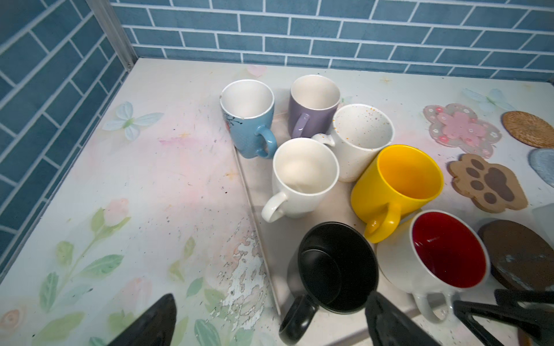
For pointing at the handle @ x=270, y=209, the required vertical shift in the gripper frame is down.
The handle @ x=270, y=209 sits 13.7 cm from the gripper's fingertips.
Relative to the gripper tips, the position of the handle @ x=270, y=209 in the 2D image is higher.
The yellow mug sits 29.4 cm from the gripper's fingertips.
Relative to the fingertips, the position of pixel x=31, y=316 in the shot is lower.
